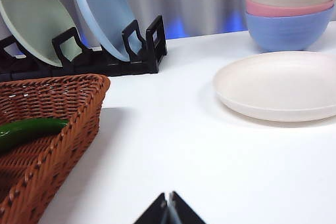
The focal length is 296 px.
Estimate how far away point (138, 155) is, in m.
0.355
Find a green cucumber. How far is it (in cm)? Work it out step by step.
Pixel: (16, 133)
Opposite edges: (13, 122), (21, 144)
Span in the image = √((21 − 13)² + (144 − 122)²) = 23 px
Real span ≈ 3.0 cm
Depth = focal length × real span ÷ span in the image = 296 × 3.0 ÷ 23 = 38.6 cm
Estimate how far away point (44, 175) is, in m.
0.254
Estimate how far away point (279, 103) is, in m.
0.403
